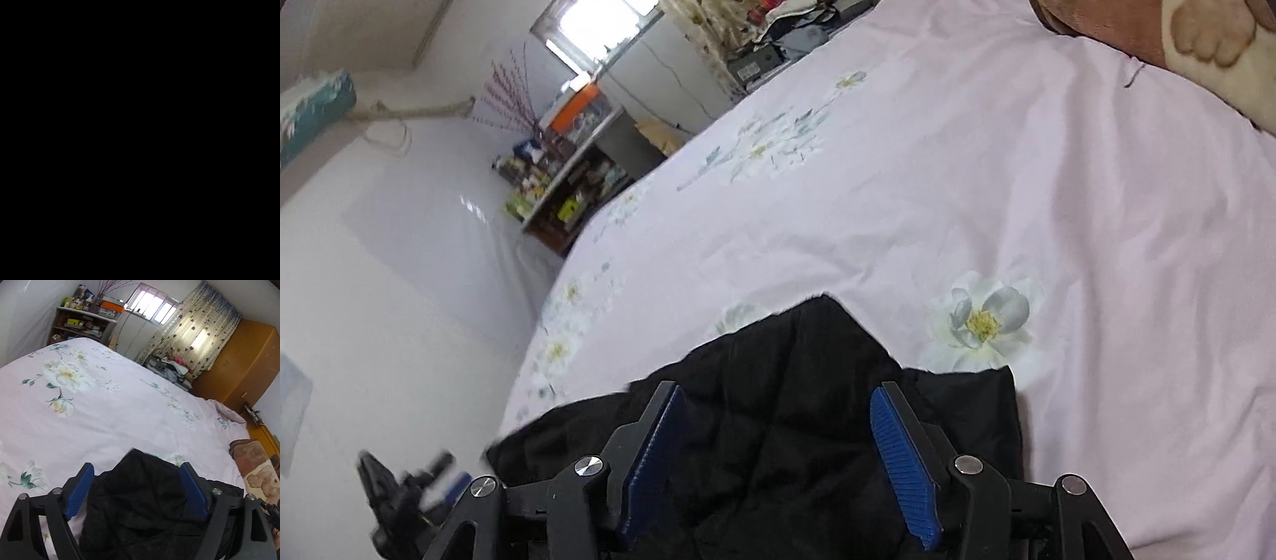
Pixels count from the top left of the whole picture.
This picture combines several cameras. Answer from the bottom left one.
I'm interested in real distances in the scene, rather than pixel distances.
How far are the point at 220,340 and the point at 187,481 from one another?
6.980 ft

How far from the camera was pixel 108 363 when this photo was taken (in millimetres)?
716

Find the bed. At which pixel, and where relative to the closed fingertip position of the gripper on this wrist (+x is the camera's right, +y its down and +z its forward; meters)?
[99, 418], offset (-0.116, -0.049, 0.253)

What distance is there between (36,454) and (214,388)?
1813 mm

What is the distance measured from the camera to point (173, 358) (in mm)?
1568

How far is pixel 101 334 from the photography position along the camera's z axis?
47.66 inches

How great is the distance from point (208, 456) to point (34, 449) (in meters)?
0.699

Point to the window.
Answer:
[153,309]

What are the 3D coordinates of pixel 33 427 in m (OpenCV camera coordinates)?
(-0.239, 0.012, 0.229)

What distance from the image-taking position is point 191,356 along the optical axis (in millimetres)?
1696

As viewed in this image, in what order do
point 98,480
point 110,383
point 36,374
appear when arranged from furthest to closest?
1. point 110,383
2. point 36,374
3. point 98,480

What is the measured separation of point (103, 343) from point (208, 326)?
4.886 ft

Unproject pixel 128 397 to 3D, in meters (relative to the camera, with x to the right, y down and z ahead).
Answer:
(-0.050, -0.093, 0.547)

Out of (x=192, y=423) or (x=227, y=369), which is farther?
(x=227, y=369)

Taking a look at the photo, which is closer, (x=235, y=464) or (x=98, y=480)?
(x=98, y=480)

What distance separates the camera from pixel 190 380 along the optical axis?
1732 millimetres

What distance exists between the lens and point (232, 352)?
1290 mm

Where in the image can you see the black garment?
[142,498]

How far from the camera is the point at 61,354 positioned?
0.455 metres

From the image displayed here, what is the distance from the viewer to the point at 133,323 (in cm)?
144.2
